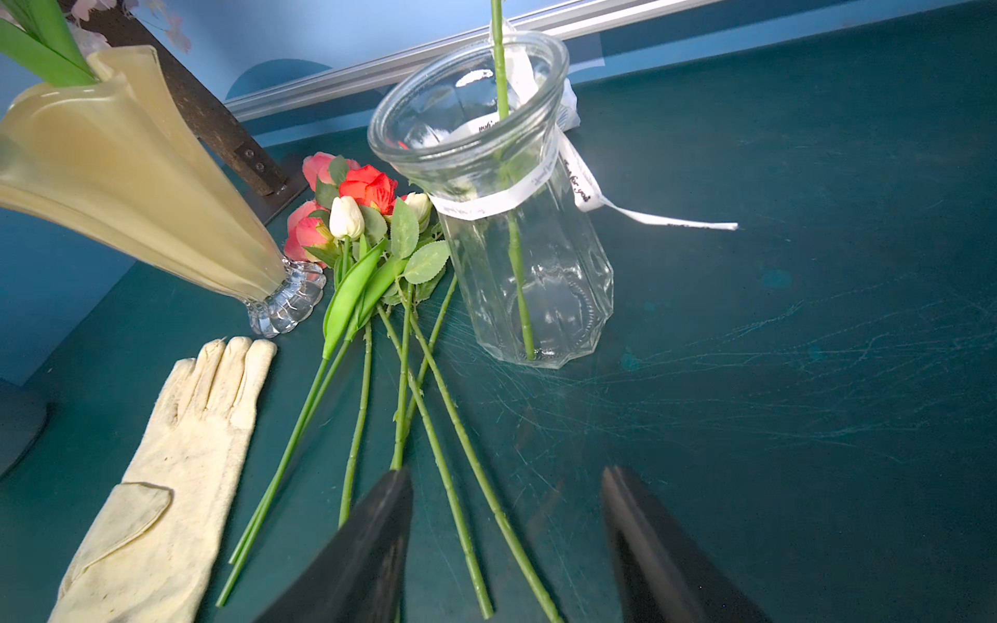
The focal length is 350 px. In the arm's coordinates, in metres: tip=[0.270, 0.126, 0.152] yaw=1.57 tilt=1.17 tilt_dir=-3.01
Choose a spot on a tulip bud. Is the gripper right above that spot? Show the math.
Tulip bud: pixel (344, 213)
Going straight down, the gripper lands at: (573, 553)
Gap right in the picture ≈ -0.194 m
Gap up in the picture ≈ 0.275 m
Picture right, in the arm's axes = (cos(yaw), sin(yaw)) = (cos(1.57), sin(1.57)) = (0.001, 1.000)
Picture up, in the arm's axes = (-sin(yaw), cos(yaw)) = (-1.000, 0.001)
Move = gap right × picture right + gap up × picture up = -0.194 × (0.001, 1.000) + 0.275 × (-1.000, 0.001) = (-0.275, -0.194) m
Target = tip + move = (0.270, 0.126) + (-0.275, -0.194) = (-0.005, -0.068) m
Length of the move = √((-0.275)² + (-0.194)²) = 0.337 m
Lined up (within 0.02 m)? 0.337 ≥ 0.02, so no
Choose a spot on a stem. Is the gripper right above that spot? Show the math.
Stem: pixel (514, 543)
Going straight down, the gripper lands at: (573, 553)
Gap right in the picture ≈ -0.035 m
Gap up in the picture ≈ 0.004 m
Picture right, in the arm's axes = (cos(yaw), sin(yaw)) = (cos(1.57), sin(1.57)) = (0.001, 1.000)
Picture up, in the arm's axes = (-sin(yaw), cos(yaw)) = (-1.000, 0.001)
Move = gap right × picture right + gap up × picture up = -0.035 × (0.001, 1.000) + 0.004 × (-1.000, 0.001) = (-0.004, -0.035) m
Target = tip + move = (0.270, 0.126) + (-0.004, -0.035) = (0.266, 0.091) m
Length of the move = √((-0.004)² + (-0.035)²) = 0.035 m
Lined up (within 0.02 m)? 0.035 ≥ 0.02, so no
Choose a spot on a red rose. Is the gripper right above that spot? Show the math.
Red rose: pixel (368, 185)
Going straight down, the gripper lands at: (573, 553)
Gap right in the picture ≈ -0.180 m
Gap up in the picture ≈ 0.322 m
Picture right, in the arm's axes = (cos(yaw), sin(yaw)) = (cos(1.57), sin(1.57)) = (0.001, 1.000)
Picture up, in the arm's axes = (-sin(yaw), cos(yaw)) = (-1.000, 0.001)
Move = gap right × picture right + gap up × picture up = -0.180 × (0.001, 1.000) + 0.322 × (-1.000, 0.001) = (-0.322, -0.180) m
Target = tip + move = (0.270, 0.126) + (-0.322, -0.180) = (-0.052, -0.054) m
Length of the move = √((-0.322)² + (-0.180)²) = 0.369 m
Lined up (within 0.02 m)? 0.369 ≥ 0.02, so no
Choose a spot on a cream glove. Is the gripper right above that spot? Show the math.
Cream glove: pixel (140, 567)
Going straight down, the gripper lands at: (573, 553)
Gap right in the picture ≈ -0.335 m
Gap up in the picture ≈ -0.003 m
Picture right, in the arm's axes = (cos(yaw), sin(yaw)) = (cos(1.57), sin(1.57)) = (0.001, 1.000)
Picture up, in the arm's axes = (-sin(yaw), cos(yaw)) = (-1.000, 0.001)
Move = gap right × picture right + gap up × picture up = -0.335 × (0.001, 1.000) + (-0.003) × (-1.000, 0.001) = (0.003, -0.335) m
Target = tip + move = (0.270, 0.126) + (0.003, -0.335) = (0.273, -0.209) m
Length of the move = √(0.003² + (-0.335)²) = 0.335 m
Lined up (within 0.02 m)? 0.335 ≥ 0.02, so no
